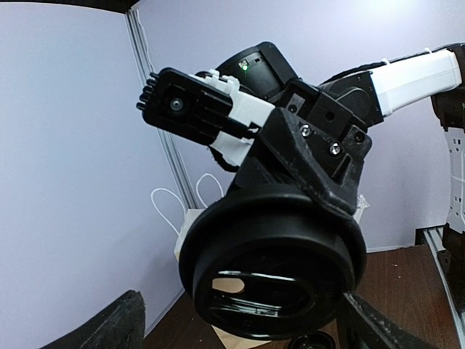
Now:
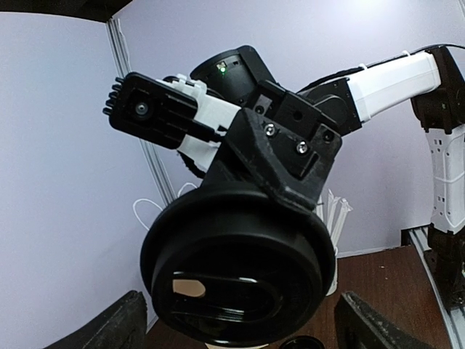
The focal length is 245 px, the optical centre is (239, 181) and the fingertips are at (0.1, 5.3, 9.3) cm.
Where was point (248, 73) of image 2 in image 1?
[270, 70]
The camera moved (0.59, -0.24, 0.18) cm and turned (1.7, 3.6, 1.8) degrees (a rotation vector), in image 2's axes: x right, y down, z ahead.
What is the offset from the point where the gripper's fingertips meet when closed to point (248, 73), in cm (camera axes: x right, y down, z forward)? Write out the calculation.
Same point in image 1: (270, 70)
Lens distortion: too large to triangulate
Estimated depth ~ 21.3 cm
Right of the camera ~ 0.9 cm
Down from the camera ~ -10.1 cm
From the fingertips = (right, down, depth) - fingertips = (0.9, -10.1, 21.3) - (0.1, 5.3, 9.3) = (0.8, -15.4, 12.0) cm
Between the fingers? no
